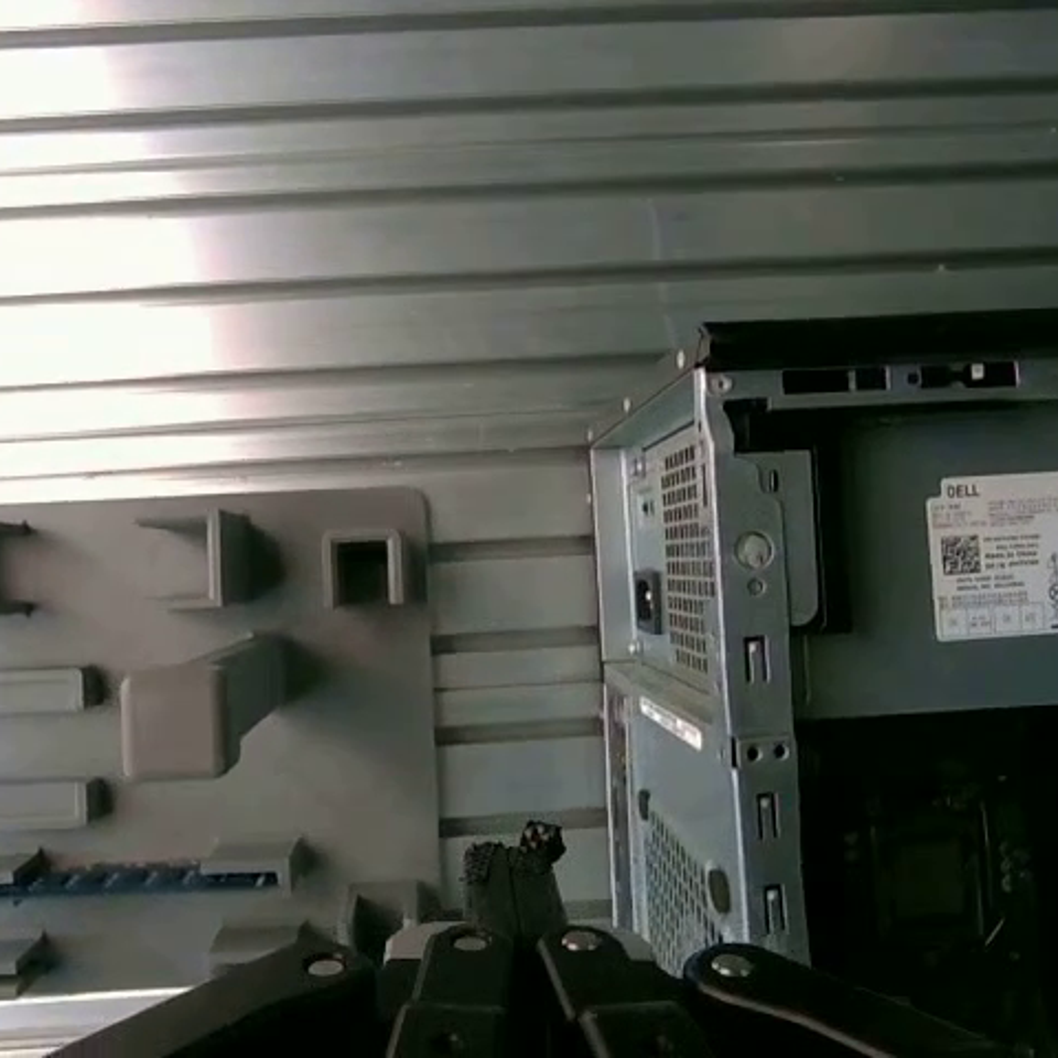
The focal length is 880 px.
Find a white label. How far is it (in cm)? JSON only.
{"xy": [1037, 552], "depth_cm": 22.8}
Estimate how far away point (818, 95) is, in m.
0.39
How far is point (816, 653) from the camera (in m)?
0.23
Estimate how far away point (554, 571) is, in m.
0.38
